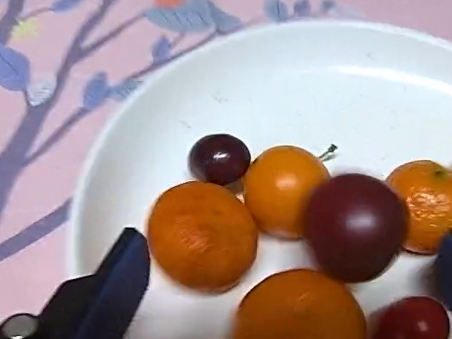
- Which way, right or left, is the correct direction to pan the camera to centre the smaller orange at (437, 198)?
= right
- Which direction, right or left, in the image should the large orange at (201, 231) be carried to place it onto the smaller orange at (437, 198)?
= right
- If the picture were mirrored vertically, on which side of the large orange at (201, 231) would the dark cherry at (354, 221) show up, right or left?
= right
